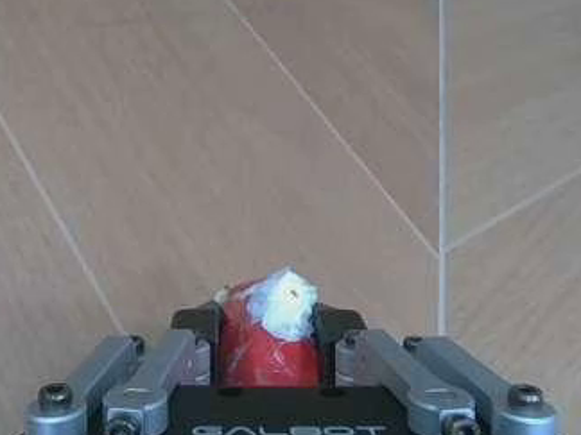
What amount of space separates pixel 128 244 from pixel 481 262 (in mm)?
161

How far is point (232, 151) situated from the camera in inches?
12.66

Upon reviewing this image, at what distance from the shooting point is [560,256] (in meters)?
0.35

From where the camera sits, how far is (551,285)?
13.30 inches

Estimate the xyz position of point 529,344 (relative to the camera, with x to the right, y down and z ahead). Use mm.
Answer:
(102, 54, 316)

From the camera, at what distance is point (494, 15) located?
44.3 centimetres

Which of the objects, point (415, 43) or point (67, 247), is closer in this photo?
point (67, 247)

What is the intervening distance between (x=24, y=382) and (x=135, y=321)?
4.5 centimetres

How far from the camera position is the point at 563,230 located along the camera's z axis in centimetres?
36.0

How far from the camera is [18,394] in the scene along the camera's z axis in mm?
237

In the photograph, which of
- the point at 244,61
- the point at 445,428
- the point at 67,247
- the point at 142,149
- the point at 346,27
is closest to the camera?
the point at 445,428

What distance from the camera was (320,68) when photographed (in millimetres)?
368

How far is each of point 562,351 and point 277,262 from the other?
0.13 m

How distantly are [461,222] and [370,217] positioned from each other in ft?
0.16

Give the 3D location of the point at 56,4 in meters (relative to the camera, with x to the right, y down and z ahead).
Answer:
(-0.117, -0.106, 0.335)

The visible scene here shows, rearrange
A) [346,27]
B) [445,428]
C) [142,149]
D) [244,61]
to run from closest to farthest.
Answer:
[445,428] → [142,149] → [244,61] → [346,27]

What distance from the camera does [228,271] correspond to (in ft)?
0.95

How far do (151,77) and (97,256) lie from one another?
0.10 metres

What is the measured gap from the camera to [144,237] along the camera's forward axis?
0.932ft

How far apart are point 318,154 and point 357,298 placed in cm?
7.4

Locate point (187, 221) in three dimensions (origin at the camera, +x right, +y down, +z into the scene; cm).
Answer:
(-4.4, 0.1, 29.5)

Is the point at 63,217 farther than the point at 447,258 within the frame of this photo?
No

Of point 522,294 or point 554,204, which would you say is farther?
point 554,204
